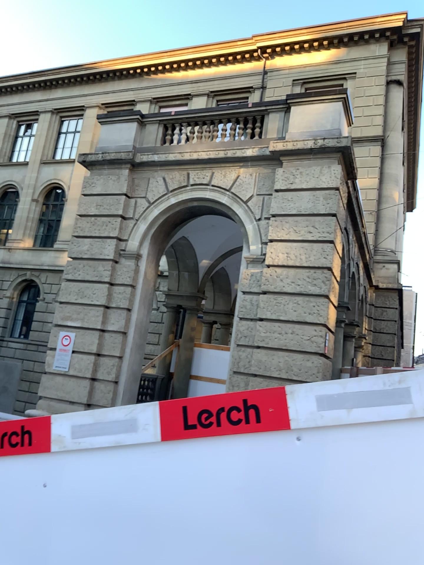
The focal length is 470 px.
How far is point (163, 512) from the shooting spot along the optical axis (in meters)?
1.73

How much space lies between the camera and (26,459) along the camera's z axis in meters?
1.98

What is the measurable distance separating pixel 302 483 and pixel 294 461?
0.24 ft

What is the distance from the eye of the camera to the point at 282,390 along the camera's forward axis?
65.7 inches

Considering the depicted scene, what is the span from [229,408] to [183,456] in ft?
0.85

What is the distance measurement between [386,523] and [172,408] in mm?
819

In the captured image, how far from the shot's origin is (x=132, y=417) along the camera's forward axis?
184cm

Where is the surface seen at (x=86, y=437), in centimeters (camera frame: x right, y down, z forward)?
(-50, 65, 189)

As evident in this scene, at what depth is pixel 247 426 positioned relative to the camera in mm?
1695

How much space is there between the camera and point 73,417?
76.3 inches

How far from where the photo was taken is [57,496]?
190 centimetres

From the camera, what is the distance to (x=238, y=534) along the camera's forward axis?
162 cm

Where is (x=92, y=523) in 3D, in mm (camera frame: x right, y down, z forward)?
(-457, 952, 1816)

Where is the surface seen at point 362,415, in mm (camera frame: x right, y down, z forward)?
(505, 464, 1575)

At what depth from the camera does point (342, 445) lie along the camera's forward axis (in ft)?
5.18
